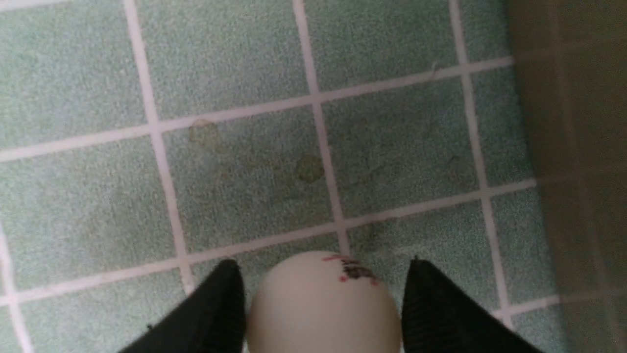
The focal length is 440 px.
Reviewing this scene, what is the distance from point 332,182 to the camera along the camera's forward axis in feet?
0.451

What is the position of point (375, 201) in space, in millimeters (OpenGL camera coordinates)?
(19, -6, -140)

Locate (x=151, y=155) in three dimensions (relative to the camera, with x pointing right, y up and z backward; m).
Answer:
(-0.047, 0.008, -0.128)

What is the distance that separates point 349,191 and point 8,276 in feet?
0.328

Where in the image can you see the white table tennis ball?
(321, 306)

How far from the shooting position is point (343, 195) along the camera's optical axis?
0.453ft

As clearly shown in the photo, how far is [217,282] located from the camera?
10.0 cm

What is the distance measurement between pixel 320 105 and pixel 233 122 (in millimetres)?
27

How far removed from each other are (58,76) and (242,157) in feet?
0.180

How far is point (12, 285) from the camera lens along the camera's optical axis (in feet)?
0.405

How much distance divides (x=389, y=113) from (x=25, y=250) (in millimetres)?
113

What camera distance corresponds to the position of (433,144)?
14.2 cm

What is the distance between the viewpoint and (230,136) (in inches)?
5.17

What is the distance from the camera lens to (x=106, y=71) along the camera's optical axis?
125 mm

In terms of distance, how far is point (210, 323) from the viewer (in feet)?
0.280
